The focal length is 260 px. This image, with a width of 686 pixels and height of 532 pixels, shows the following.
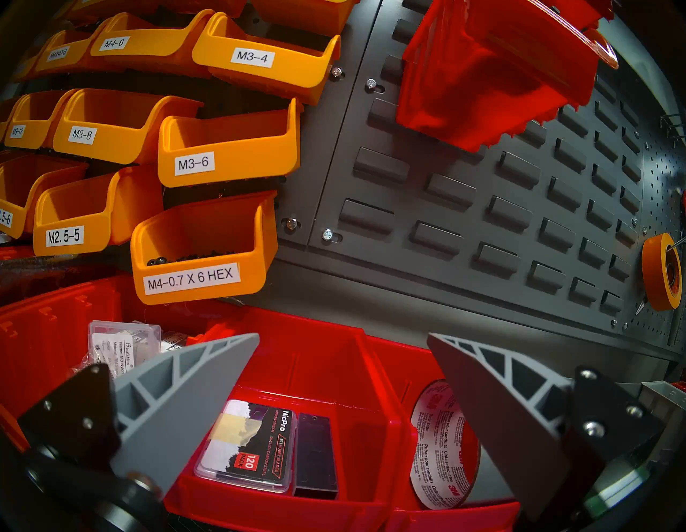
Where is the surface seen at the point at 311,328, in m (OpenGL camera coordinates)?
(-0.025, -0.052, -0.217)

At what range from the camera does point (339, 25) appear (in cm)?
20.0

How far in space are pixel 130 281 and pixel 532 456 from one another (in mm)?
265

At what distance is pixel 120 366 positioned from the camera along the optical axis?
0.461 ft

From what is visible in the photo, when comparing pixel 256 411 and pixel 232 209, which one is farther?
pixel 232 209

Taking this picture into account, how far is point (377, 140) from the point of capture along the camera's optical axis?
239 millimetres

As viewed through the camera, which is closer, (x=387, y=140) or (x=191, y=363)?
(x=191, y=363)

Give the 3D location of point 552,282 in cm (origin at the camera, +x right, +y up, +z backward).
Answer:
(24.7, -1.8, -27.8)

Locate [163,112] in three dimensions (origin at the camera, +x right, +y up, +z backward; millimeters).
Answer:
(-131, 113, -165)

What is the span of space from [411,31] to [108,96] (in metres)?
0.30

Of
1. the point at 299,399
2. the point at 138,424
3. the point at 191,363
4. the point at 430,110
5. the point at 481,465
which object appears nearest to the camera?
the point at 138,424

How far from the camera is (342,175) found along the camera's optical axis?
23.9 centimetres

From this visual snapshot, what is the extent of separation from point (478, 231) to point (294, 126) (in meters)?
0.21

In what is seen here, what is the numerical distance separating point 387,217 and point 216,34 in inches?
7.97

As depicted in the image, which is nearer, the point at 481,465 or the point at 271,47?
the point at 481,465

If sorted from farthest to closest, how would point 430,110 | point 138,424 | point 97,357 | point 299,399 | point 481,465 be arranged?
1. point 299,399
2. point 430,110
3. point 97,357
4. point 481,465
5. point 138,424

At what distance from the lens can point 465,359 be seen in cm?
8.5

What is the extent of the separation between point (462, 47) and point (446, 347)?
148mm

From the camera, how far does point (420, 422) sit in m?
0.18

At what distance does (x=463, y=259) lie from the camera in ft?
0.86

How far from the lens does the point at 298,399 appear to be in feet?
0.73

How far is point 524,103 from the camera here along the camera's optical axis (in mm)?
136

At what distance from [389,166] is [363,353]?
17.0 centimetres
